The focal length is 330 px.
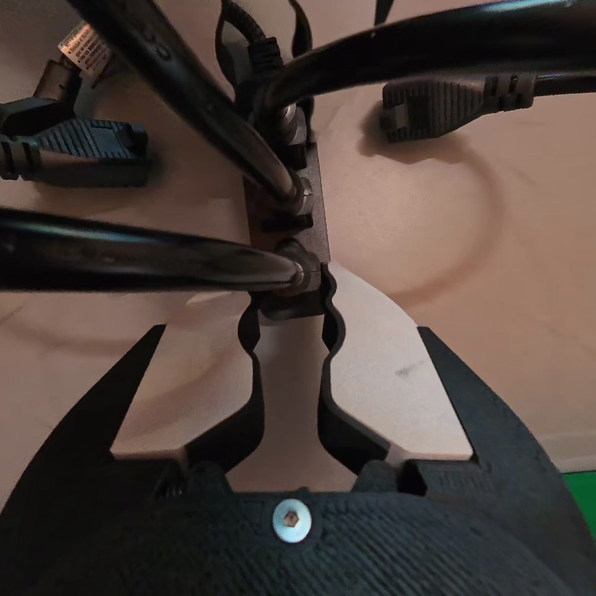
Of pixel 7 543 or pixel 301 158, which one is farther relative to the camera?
pixel 301 158

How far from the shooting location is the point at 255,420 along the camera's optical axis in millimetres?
73

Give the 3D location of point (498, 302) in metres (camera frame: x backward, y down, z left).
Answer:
(-0.192, 0.002, -0.113)

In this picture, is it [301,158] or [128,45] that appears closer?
[128,45]

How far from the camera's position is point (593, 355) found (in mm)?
195

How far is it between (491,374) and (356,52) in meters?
0.190

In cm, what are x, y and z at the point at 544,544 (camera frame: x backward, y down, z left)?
(-5.3, 3.7, -3.7)

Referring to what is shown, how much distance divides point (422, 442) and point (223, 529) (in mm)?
39

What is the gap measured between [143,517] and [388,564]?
36mm

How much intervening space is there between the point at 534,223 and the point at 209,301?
18.8cm

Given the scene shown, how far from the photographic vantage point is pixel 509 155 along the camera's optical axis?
187mm

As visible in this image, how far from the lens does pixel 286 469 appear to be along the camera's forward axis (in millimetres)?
193

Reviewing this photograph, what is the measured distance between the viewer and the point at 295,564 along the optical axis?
0.047 meters

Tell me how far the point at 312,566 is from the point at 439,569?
1.7 centimetres

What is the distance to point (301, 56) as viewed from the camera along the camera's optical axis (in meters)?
0.067

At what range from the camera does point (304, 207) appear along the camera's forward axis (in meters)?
0.127

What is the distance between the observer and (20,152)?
0.131 meters

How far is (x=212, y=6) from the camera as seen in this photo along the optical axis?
0.089 m

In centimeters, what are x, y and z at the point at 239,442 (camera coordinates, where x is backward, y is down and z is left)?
(-7.2, 3.1, 1.3)

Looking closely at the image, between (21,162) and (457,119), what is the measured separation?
7.46 inches
